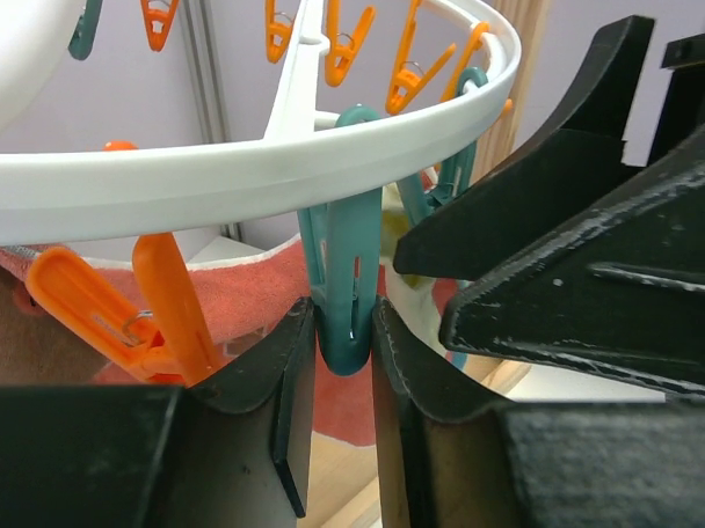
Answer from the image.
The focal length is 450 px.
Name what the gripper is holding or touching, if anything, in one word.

Clothespin

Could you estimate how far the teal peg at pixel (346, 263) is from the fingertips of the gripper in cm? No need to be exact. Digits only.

3

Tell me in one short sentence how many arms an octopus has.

An octopus has eight arms.

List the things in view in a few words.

Gripper jaws, teal and orange clothespins, white drying rack, reddish cloth

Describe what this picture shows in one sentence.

A close-up of dark gripper jaws around a teal clothespin on a white hanging drying rack, with orange clothespins and a reddish cloth nearby.

